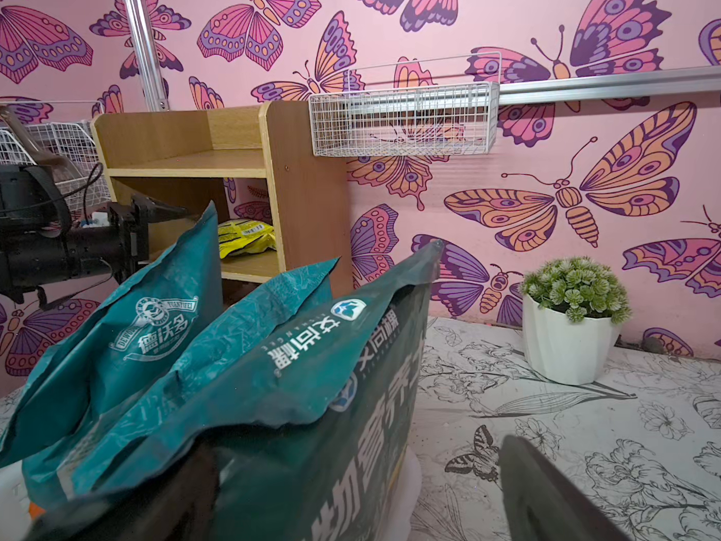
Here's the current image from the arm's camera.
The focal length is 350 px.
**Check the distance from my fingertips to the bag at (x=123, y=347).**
about 0.235 meters

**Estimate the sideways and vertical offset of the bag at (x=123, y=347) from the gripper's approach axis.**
0.173 meters to the left; 0.079 meters down

